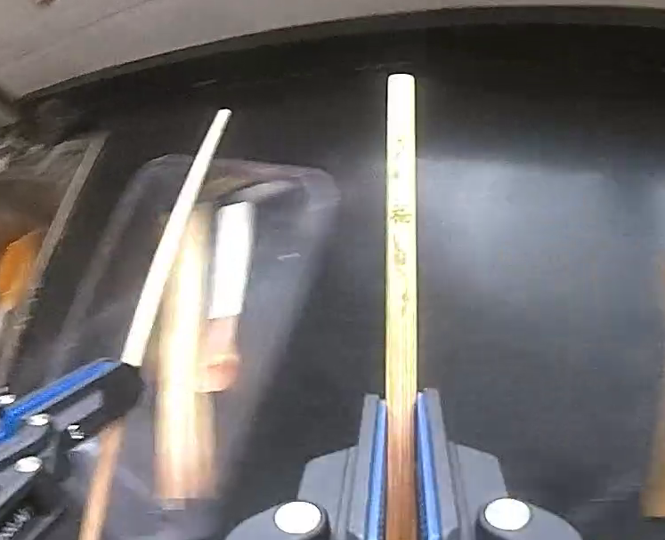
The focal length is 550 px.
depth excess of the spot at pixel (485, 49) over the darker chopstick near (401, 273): 233 millimeters
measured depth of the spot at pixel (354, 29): 402 millimeters
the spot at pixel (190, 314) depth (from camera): 405 millimeters
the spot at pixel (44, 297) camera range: 548 millimeters
